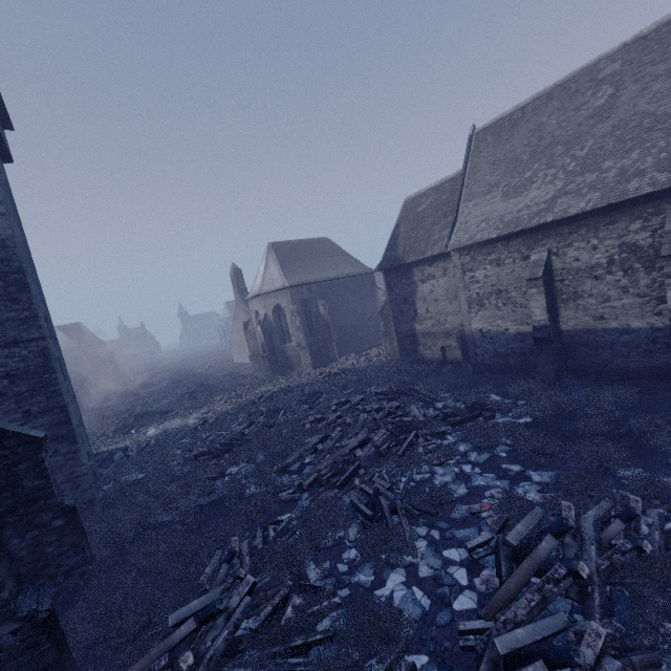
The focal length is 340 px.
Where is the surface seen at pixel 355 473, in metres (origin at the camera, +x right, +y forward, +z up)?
(0.64, 10.46, -4.30)

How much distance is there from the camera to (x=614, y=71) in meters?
13.6

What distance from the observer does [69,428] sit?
11.5m

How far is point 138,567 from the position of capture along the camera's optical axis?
315 inches

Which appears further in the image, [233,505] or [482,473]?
[233,505]

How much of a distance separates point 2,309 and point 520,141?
22257 millimetres

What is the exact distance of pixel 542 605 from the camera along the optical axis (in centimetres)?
522

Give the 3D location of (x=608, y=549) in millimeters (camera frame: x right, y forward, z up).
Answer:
(4868, 5980, -3822)

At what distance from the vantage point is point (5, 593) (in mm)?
4625

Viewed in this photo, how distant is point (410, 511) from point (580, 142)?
1591cm

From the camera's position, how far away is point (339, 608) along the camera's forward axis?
20.3 ft

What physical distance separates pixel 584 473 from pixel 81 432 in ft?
55.0

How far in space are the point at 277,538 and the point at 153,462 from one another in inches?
353

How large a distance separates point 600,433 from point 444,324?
11.3 m

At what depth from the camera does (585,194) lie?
42.3ft

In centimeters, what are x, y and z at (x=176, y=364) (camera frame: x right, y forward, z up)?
(-3276, 6919, -595)

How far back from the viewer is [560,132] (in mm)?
14789

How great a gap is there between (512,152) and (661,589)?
1774 centimetres

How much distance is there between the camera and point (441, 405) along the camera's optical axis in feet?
49.3

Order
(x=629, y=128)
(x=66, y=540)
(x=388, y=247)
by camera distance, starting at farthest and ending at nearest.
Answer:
(x=388, y=247)
(x=629, y=128)
(x=66, y=540)

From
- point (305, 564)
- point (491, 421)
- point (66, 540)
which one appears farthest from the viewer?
point (491, 421)

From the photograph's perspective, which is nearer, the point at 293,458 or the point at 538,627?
the point at 538,627
